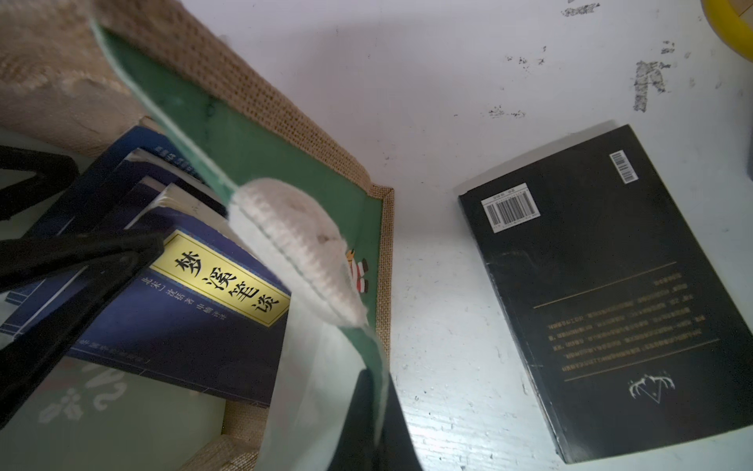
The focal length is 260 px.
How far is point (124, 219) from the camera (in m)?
0.13
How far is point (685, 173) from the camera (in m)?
0.22
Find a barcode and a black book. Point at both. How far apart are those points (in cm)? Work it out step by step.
Barcode: at (621, 161), depth ≈ 21.4 cm
Black book: at (631, 332), depth ≈ 19.5 cm
Offset across the image ≈ 12.4 cm
Depth offset = 21.4 − 19.5 = 1.9 cm
Distance = √(offset across the image² + depth offset²) = √(12.4² + 1.9²) = 12.5 cm
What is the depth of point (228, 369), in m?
0.21
